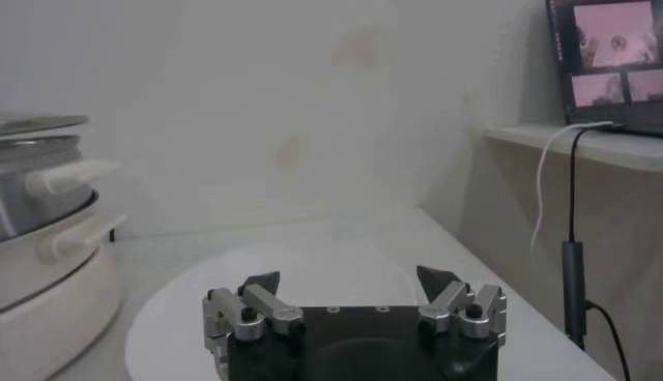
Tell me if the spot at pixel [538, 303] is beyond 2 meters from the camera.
no

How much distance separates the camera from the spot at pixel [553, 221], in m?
around 0.770 meters

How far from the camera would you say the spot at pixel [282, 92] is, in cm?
around 63.1 centimeters

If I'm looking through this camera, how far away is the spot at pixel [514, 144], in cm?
around 71.5 centimeters

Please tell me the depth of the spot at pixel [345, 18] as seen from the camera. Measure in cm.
around 61.4 centimeters

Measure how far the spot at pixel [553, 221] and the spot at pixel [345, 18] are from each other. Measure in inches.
around 24.8 inches

